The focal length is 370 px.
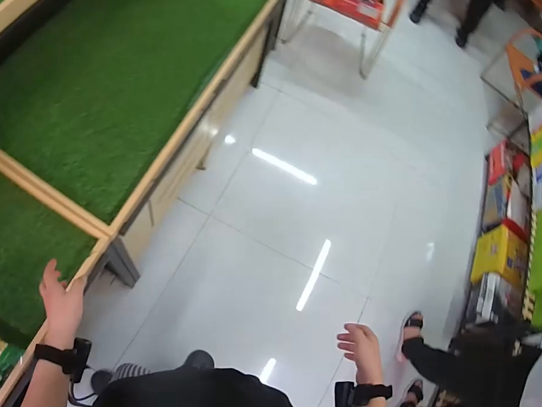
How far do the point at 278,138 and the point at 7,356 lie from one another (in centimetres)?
170.5

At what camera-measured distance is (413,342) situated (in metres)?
1.48

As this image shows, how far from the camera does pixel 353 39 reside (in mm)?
2239

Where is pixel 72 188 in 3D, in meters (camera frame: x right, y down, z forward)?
(-0.486, -0.033, 0.813)

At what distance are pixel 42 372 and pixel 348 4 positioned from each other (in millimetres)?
1858

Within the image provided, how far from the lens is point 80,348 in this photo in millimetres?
447

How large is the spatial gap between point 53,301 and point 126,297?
3.053 ft

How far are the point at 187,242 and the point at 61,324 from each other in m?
1.03

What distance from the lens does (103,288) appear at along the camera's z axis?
1.30 m

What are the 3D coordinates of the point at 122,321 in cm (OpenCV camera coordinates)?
(-54.6, 46.8, 127.9)

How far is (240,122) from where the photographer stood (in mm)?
1886

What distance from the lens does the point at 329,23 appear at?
7.337ft

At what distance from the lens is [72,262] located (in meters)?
0.75

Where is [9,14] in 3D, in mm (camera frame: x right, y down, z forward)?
(-454, -343, 471)

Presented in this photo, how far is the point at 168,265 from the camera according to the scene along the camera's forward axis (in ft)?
4.52

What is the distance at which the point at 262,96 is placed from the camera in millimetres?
1895
